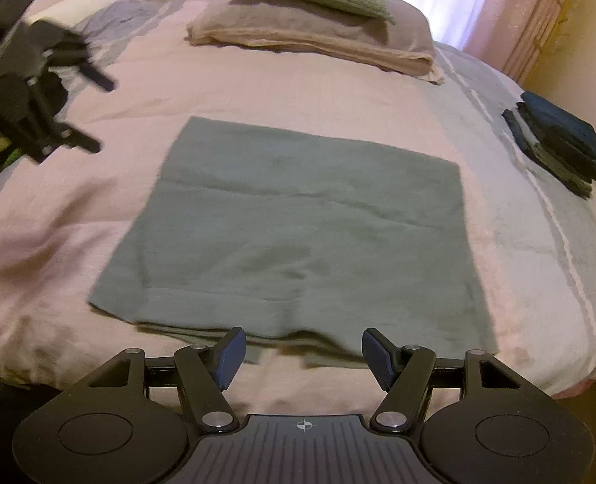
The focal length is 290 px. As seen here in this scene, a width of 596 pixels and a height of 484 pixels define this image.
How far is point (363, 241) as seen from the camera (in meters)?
0.354

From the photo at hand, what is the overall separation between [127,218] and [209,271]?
144mm

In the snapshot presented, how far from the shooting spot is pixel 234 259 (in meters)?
0.310

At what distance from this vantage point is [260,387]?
0.267 meters

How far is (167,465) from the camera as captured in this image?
3.7cm

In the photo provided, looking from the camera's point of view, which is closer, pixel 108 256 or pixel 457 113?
pixel 108 256

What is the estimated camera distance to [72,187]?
345 mm

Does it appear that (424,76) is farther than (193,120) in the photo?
Yes

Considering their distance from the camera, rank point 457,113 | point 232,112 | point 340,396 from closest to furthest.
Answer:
point 340,396 < point 232,112 < point 457,113

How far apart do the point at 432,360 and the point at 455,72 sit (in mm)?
1172

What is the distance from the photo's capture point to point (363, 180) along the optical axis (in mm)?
411

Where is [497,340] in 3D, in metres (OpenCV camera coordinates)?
(0.286, 0.135, 0.332)

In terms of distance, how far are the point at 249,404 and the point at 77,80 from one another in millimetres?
819

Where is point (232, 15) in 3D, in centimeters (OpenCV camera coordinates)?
(-17.0, -60.9, 59.9)

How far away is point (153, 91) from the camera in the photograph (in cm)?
49.1

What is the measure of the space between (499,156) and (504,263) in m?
0.348

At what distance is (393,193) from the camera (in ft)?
1.333

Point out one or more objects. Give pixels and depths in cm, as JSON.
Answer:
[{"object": "pink bedspread", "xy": [119, 104], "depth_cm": 46.2}, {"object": "grey-green folded garment", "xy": [300, 242], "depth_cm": 33.4}]
